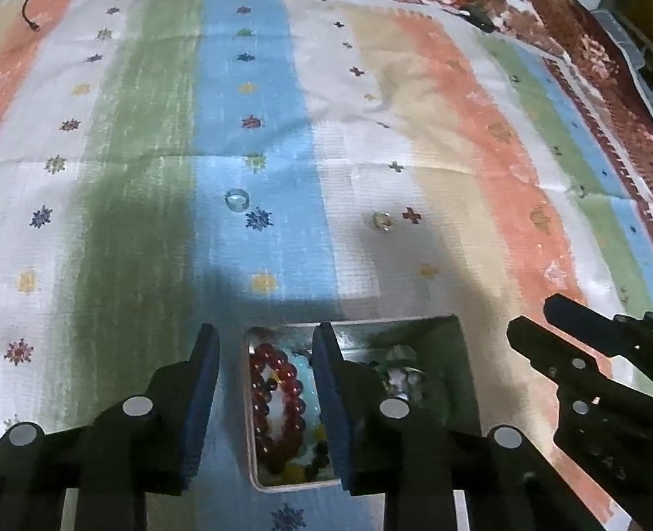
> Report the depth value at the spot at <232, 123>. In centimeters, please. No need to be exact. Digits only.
35
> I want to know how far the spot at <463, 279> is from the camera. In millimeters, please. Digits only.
336
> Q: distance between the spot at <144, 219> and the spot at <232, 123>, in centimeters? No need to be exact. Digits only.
14
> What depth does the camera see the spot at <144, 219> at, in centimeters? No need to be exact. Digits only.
28
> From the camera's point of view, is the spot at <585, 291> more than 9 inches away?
Yes
